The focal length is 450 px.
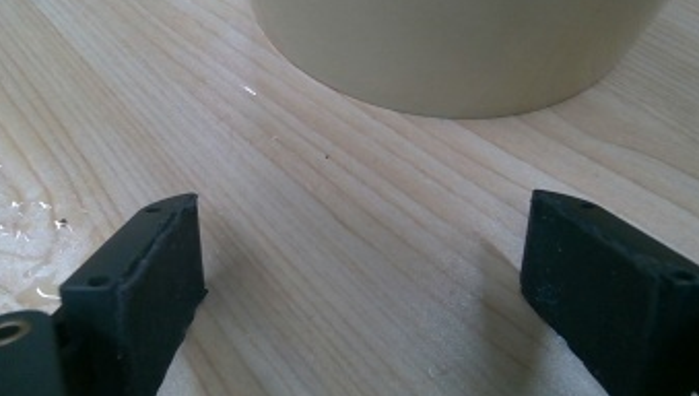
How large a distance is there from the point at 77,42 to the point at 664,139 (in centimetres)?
17.9

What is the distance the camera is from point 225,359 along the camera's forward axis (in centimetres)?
9.6

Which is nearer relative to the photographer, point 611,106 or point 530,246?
point 530,246

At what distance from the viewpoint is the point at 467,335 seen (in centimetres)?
10.1

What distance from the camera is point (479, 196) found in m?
0.118

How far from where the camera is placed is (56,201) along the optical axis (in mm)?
111

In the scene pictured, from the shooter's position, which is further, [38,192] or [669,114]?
[669,114]

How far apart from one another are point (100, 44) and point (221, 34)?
3.9 centimetres

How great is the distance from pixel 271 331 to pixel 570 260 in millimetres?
62

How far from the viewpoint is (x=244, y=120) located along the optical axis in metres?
0.126

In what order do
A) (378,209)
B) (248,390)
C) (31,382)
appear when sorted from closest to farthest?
(31,382) < (248,390) < (378,209)

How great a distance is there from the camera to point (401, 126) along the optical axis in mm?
128

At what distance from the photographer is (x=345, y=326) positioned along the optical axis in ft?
0.331

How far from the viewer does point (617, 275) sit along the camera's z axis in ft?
0.225

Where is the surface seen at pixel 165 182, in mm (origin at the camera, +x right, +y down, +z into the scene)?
(-48, -4, 115)

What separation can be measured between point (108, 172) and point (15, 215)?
2.5cm

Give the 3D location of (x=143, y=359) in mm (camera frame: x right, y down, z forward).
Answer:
(-29, 22, 61)

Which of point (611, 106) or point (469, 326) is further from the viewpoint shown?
point (611, 106)

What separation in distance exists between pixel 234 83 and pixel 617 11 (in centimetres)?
10.0

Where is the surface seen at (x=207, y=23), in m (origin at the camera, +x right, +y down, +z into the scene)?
(-0.047, -0.058, 0.144)

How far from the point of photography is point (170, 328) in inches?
2.77

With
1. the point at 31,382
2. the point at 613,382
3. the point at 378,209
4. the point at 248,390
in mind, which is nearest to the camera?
the point at 31,382

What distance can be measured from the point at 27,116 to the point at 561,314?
0.472 ft
